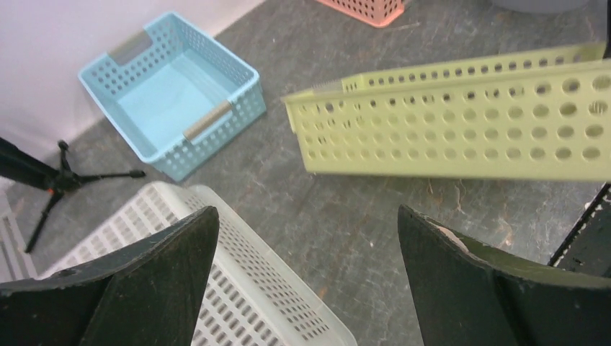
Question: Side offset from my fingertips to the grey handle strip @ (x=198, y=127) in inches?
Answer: Left 6.0 inches

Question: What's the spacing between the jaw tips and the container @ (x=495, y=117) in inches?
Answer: ~6.8 inches

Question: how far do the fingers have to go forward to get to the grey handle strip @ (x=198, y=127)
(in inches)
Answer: ~9.8 inches

